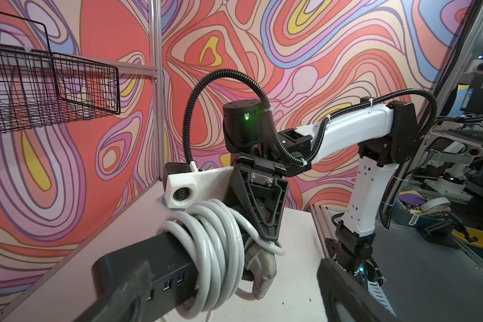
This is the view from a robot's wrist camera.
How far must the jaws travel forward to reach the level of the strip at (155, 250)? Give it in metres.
0.028m along the approach axis.

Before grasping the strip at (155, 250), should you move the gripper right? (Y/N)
N

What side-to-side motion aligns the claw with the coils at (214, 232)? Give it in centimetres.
1.5cm to the left.

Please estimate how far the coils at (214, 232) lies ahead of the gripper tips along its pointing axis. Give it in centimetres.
3.9cm from the fingertips.

